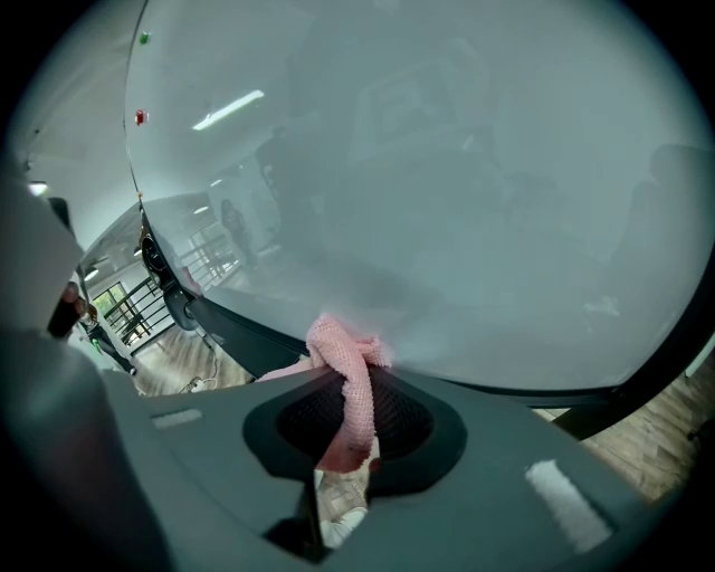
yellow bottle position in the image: no yellow bottle visible
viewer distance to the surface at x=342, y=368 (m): 0.095
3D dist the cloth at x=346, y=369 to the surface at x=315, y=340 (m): 0.026
